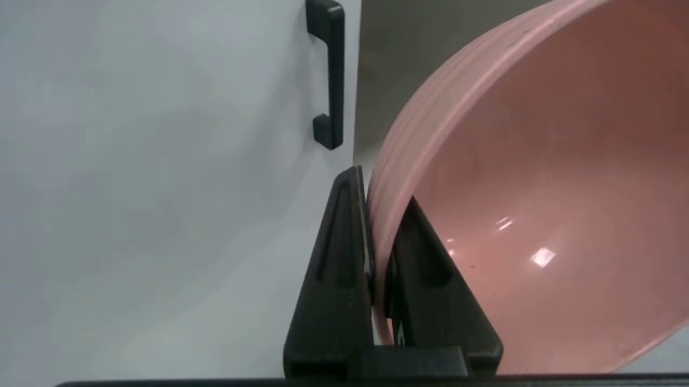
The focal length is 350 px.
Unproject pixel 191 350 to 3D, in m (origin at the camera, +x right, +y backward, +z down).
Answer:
(-0.144, -0.329, 0.145)

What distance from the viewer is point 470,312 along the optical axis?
0.07 metres

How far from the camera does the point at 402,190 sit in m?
0.08

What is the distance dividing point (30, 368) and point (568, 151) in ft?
1.07

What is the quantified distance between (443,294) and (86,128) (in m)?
0.17

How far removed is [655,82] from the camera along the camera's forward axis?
119 millimetres

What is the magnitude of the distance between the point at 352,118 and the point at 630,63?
0.19 m

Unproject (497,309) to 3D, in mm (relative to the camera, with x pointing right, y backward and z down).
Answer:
(67, -151, 48)

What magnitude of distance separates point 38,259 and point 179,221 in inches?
2.83

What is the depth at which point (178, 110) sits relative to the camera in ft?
0.60

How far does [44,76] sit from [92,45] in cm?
2.2

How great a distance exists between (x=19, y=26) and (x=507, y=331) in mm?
221

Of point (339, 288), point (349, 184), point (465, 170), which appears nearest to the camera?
point (339, 288)

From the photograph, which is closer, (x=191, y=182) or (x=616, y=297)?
(x=616, y=297)

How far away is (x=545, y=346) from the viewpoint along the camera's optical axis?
0.475 ft

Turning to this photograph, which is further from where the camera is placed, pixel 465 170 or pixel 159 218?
pixel 159 218

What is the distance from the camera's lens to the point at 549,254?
0.16 metres

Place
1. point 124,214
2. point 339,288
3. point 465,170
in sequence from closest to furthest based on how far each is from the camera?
point 339,288
point 465,170
point 124,214

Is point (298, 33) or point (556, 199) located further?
point (298, 33)

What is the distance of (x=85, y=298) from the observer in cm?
21.4

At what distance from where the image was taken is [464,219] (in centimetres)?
15.3

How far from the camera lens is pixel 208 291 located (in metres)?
0.29

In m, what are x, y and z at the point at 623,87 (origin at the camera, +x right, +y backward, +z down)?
(0.100, -0.123, -0.039)
